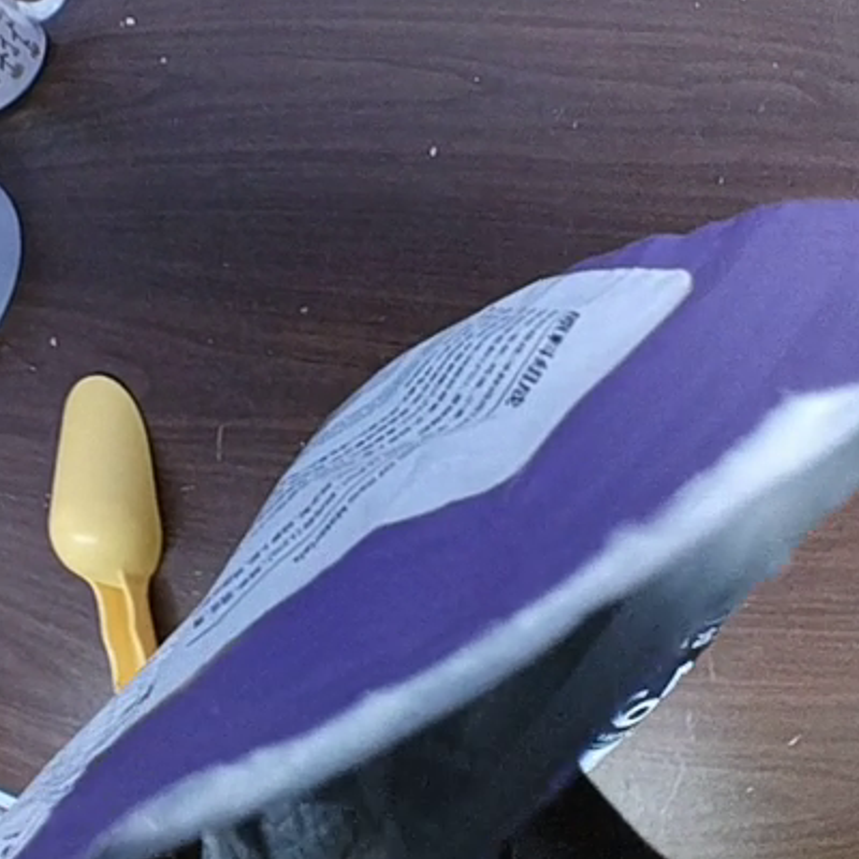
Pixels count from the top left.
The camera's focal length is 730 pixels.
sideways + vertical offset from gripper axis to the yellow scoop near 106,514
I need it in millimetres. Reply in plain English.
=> The in-plane displacement from the gripper axis to the yellow scoop near 106,514 amounts to 116 millimetres left and 130 millimetres down.
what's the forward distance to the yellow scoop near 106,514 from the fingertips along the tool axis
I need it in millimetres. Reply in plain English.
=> Only counting the approach direction, the yellow scoop near 106,514 is forward of the fingertip plane by 229 millimetres.
